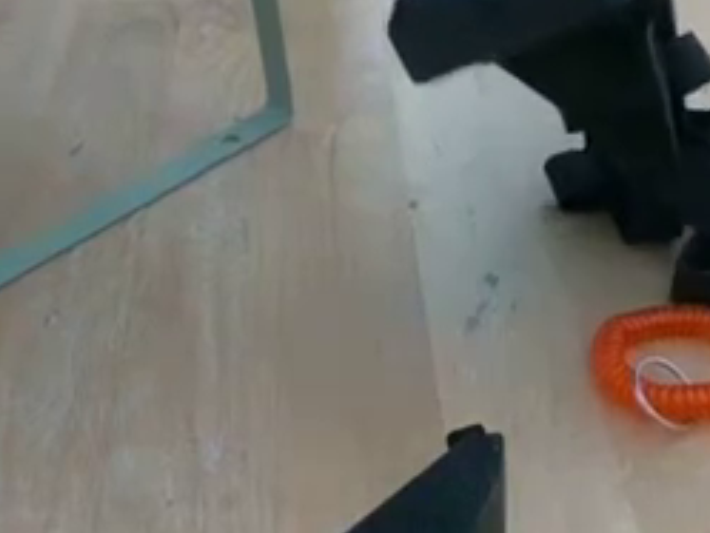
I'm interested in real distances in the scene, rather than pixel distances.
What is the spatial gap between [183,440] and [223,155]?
0.447 ft

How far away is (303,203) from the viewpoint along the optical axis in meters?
0.34

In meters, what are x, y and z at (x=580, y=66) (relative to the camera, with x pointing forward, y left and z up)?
(0.257, -0.064, 0.057)

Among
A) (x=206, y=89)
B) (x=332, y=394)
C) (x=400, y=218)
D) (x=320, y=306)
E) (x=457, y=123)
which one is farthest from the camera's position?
(x=206, y=89)

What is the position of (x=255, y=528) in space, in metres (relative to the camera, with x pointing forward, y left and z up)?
(0.244, 0.025, -0.068)

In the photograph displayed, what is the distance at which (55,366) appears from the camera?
29.4cm

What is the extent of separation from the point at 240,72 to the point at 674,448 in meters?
0.26

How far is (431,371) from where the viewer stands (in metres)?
0.28

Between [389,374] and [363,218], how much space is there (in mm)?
76

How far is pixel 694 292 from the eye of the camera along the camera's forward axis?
0.29 m

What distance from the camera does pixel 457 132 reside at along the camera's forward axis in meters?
0.37

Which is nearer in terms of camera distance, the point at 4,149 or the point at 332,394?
the point at 332,394

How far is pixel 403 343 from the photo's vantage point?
0.29 metres

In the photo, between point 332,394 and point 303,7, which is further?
point 303,7

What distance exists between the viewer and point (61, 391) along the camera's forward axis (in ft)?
0.94

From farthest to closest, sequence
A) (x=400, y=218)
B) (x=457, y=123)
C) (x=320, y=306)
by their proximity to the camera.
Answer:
1. (x=457, y=123)
2. (x=400, y=218)
3. (x=320, y=306)

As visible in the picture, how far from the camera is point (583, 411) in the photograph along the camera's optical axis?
0.26 m

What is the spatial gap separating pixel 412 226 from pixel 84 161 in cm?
13.2

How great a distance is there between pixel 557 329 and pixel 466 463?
0.662 ft

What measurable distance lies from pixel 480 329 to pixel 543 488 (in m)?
0.06

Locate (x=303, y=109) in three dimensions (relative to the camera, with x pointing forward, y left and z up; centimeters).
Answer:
(39.3, 1.9, 6.4)

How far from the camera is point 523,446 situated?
0.25 meters

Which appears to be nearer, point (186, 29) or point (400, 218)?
point (400, 218)
